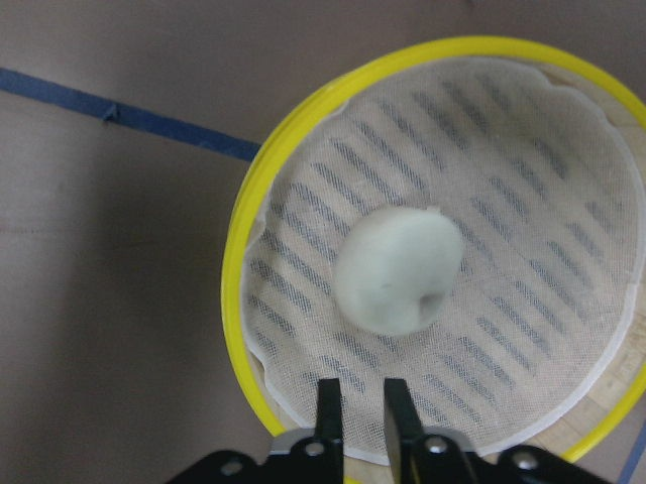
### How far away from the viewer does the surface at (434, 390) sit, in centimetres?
25.2 cm

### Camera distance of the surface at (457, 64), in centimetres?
20.4 cm

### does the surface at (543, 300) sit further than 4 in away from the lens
Yes

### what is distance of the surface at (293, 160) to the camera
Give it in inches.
8.1 in

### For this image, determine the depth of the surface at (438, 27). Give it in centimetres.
23.5 cm

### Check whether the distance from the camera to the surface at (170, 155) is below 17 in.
Yes

